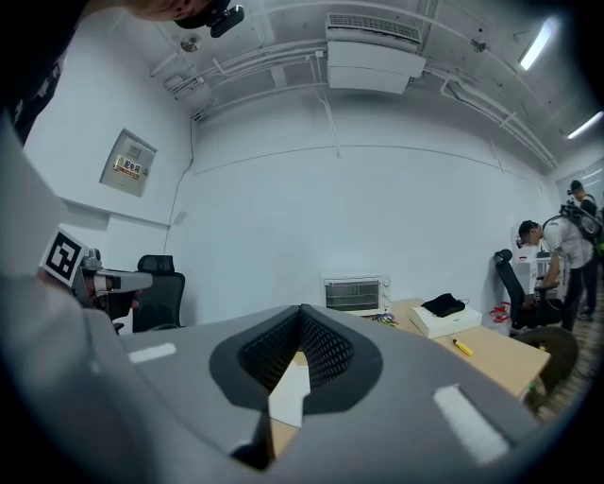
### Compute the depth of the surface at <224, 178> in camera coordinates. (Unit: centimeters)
128.2 centimeters or so.

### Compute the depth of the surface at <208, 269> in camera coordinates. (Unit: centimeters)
118.8 centimeters or so.

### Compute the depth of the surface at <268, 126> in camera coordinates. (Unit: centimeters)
128.9 centimeters or so.

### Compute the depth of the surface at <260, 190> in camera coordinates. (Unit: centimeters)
119.9 centimeters or so.

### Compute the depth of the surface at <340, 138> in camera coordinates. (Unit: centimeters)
115.6 centimeters or so.

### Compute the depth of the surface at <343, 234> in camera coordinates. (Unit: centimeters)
105.4 centimeters or so.

